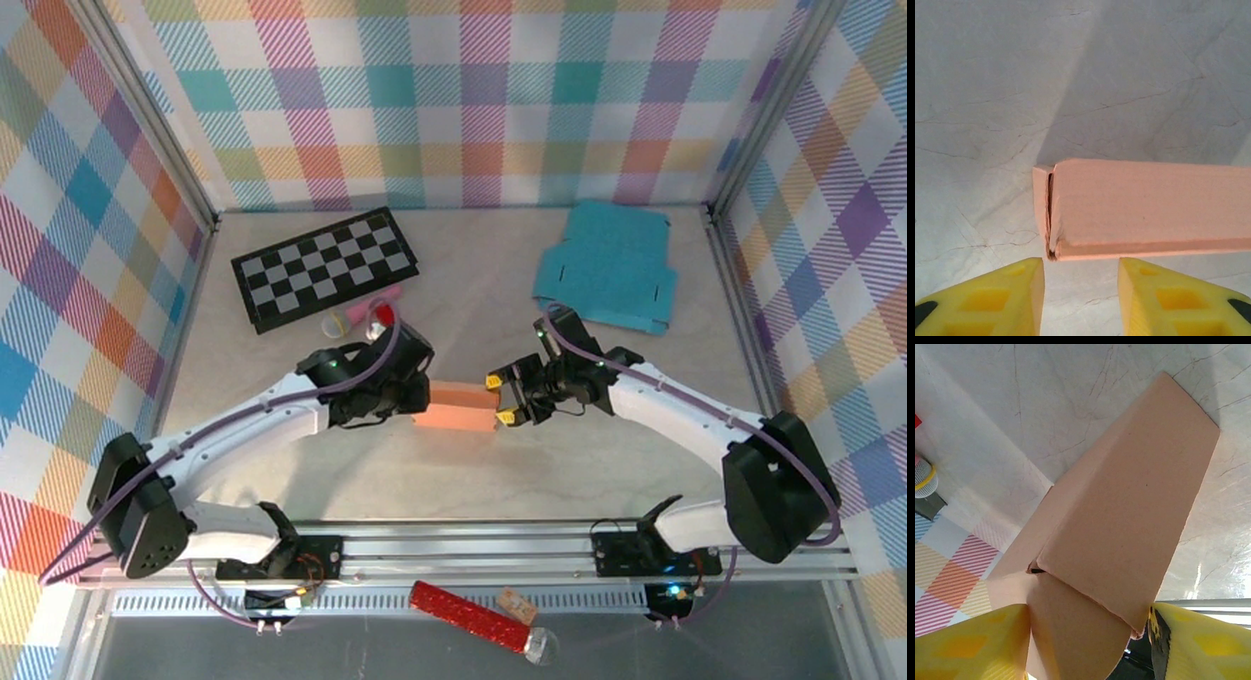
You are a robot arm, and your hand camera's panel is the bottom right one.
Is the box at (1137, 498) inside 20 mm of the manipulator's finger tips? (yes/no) No
